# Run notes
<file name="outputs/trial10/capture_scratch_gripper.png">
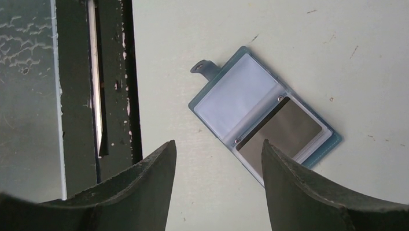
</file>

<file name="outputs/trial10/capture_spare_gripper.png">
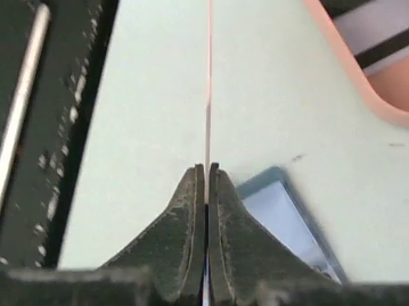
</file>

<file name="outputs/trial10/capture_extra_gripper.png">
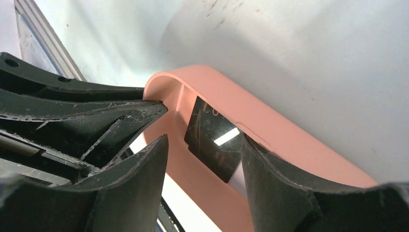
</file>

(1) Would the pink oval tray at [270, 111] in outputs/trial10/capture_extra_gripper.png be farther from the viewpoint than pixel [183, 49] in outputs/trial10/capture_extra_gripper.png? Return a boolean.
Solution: False
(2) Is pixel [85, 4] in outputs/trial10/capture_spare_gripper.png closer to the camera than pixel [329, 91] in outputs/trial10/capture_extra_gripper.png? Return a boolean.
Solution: False
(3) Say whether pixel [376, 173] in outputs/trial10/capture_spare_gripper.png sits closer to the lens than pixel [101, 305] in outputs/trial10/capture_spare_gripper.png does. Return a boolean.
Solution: False
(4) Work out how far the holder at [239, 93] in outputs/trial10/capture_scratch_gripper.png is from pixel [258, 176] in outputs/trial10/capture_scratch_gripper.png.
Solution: Approx. 9.9 cm.
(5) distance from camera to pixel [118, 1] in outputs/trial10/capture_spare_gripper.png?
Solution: Approx. 42.9 cm.
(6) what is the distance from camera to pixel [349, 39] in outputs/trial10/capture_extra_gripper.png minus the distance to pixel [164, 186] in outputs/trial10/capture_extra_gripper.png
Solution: Approx. -20.0 cm.
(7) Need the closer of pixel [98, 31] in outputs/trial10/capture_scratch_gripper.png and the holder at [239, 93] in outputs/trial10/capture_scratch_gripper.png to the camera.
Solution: The holder at [239, 93] in outputs/trial10/capture_scratch_gripper.png.
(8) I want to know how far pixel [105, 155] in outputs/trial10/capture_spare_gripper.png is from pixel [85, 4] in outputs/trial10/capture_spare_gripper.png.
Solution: Approx. 13.7 cm.
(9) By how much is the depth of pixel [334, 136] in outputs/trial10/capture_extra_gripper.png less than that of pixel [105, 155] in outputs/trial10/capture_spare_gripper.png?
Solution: 26.5 cm.
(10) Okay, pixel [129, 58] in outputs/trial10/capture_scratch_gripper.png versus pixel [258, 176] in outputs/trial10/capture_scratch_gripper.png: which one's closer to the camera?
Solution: Pixel [258, 176] in outputs/trial10/capture_scratch_gripper.png.
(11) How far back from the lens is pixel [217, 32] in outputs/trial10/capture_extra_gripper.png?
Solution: Approx. 15.5 cm.
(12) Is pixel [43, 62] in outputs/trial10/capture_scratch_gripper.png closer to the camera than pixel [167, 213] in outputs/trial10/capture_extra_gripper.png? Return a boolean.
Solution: False
